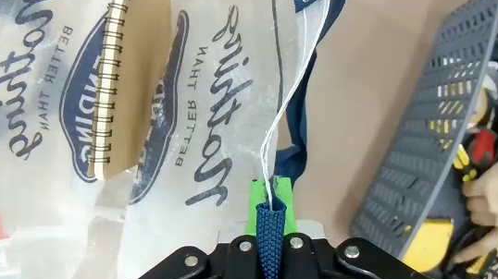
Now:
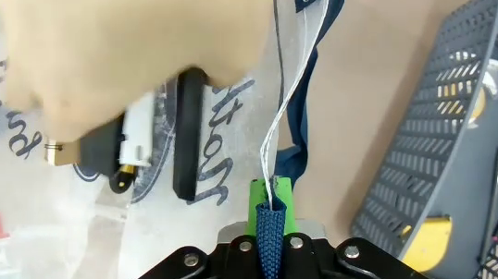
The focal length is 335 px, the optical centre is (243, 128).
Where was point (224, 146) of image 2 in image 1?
[223, 146]
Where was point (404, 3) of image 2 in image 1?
[403, 3]
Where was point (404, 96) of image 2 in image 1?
[404, 96]
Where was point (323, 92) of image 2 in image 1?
[323, 93]
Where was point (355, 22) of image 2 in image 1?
[355, 22]
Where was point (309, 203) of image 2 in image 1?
[309, 203]
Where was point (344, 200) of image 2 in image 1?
[344, 201]
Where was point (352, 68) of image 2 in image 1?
[352, 69]
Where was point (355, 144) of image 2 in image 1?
[355, 144]
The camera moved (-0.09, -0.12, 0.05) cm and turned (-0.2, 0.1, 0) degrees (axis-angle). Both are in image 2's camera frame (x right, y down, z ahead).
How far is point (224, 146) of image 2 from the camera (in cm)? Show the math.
In image 1: (223, 146)
Lens distortion: small
Without the rotation = (223, 146) rotated by (0.2, -0.1, 0) degrees = (222, 145)
Shift in x = 222 - 224 = -2 px, too small to triangulate
Estimated depth ≈ 19.9 cm
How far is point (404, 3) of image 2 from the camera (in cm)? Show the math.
In image 1: (403, 3)
Lens distortion: too large to triangulate
Estimated depth ≈ 34.2 cm
